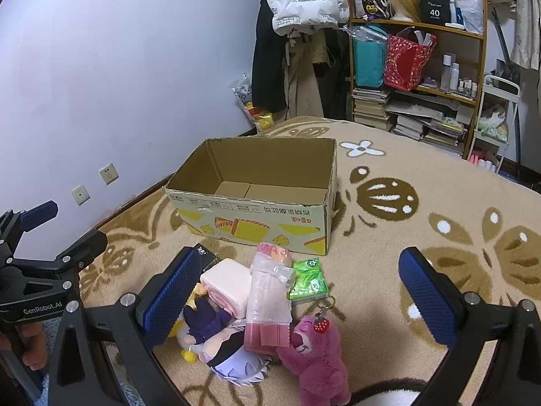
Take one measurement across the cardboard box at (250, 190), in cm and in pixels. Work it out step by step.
True span ~ 18.2 cm
Opposite edges: (243, 243), (259, 136)
Apparent span = sqrt((259 - 243)**2 + (243 - 136)**2) = 108 px
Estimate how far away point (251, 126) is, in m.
1.548
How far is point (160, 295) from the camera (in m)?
0.065
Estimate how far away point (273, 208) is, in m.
0.279
